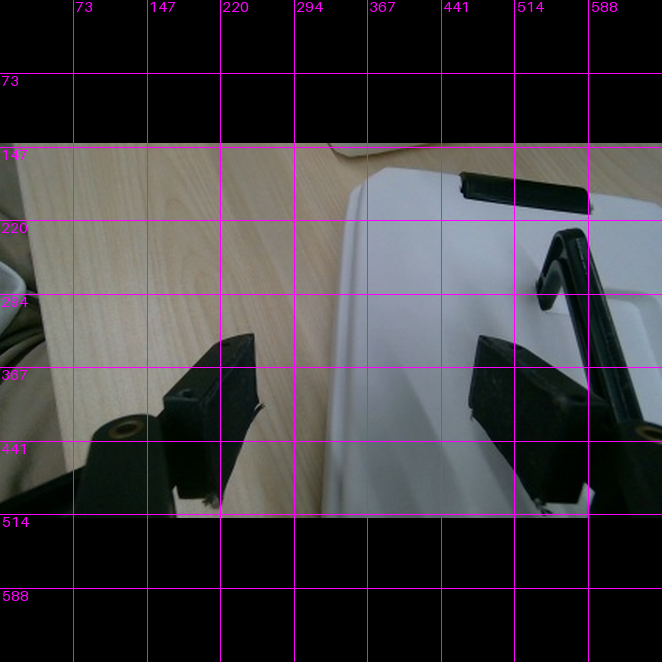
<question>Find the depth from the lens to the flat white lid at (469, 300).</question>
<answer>About 0.146 m.</answer>
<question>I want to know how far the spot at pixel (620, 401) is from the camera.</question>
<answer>About 0.077 m.</answer>
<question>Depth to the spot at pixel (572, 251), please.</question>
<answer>About 0.111 m.</answer>
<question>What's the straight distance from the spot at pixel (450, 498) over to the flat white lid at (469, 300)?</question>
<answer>About 0.079 m.</answer>
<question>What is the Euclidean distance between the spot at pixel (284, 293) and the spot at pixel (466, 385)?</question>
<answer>About 0.094 m.</answer>
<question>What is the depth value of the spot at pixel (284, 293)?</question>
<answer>About 0.170 m.</answer>
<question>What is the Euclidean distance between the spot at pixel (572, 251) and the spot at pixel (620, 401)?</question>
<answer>About 0.056 m.</answer>
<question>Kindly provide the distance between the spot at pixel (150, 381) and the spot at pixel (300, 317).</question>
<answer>About 0.072 m.</answer>
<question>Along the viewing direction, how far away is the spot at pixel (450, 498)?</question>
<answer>About 0.115 m.</answer>
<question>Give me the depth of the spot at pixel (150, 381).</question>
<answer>About 0.148 m.</answer>
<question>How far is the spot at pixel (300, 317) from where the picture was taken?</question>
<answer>About 0.166 m.</answer>
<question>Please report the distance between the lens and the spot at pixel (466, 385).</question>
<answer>About 0.131 m.</answer>
